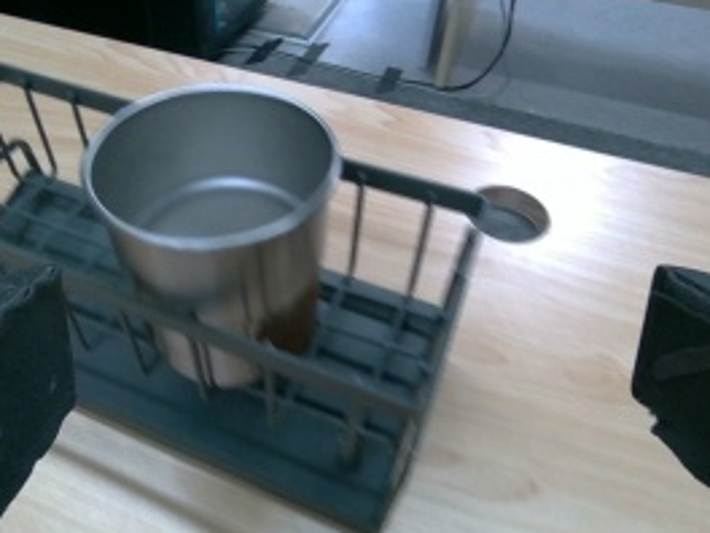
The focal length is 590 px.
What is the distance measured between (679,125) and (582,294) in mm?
1520

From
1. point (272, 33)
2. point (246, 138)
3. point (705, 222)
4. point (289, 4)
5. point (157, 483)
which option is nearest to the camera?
point (246, 138)

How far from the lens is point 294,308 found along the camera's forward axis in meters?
0.193

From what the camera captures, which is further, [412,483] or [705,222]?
[705,222]

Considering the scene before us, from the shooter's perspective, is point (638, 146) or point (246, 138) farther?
point (638, 146)

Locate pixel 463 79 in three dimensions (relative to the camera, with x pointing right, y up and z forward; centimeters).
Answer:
(30.3, 52.9, 166.5)

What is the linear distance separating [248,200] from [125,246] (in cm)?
6.4

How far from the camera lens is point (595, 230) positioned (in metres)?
0.357

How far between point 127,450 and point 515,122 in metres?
1.483

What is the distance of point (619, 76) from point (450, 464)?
176.9cm

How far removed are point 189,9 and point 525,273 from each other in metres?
1.229

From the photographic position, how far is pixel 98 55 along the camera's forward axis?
0.451 m

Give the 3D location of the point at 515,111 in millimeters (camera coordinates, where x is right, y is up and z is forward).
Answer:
(424, 416, 1596)

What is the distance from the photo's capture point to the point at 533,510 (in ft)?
0.806

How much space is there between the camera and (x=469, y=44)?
70.30 inches

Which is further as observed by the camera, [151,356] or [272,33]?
[272,33]

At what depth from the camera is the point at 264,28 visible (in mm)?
1795

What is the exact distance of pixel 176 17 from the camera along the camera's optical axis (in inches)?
51.26

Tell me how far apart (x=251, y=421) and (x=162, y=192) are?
0.099 m

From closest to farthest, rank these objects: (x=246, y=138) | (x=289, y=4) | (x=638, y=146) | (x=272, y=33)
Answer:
(x=246, y=138)
(x=638, y=146)
(x=272, y=33)
(x=289, y=4)

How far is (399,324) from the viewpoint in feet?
0.830

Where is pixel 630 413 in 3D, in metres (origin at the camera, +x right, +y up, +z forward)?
(0.124, -0.066, 0.279)

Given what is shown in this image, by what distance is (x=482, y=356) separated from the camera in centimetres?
29.2
